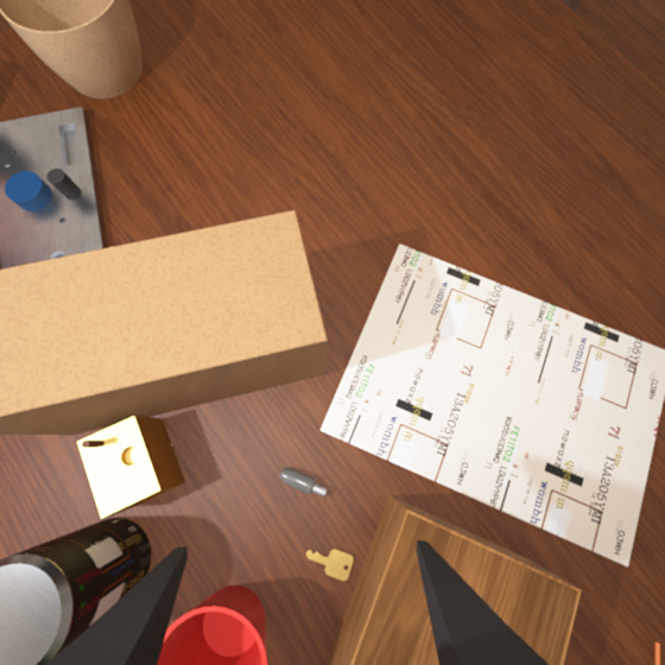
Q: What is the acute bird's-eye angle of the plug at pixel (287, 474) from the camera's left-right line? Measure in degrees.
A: 23°.
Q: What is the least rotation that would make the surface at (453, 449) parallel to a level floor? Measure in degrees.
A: 0°.
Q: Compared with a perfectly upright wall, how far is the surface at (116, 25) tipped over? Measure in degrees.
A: 4°.
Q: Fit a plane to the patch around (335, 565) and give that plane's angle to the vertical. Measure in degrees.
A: 90°.
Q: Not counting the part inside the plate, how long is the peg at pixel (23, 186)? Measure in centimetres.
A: 1.7 centimetres.
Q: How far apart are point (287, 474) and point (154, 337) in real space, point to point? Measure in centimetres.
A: 17.5 centimetres.
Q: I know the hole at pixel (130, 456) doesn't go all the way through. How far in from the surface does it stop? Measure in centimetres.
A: 0.8 centimetres.
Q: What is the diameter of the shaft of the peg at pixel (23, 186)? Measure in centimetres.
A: 3.5 centimetres.
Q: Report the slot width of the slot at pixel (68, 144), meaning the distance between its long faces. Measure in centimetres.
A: 1.7 centimetres.
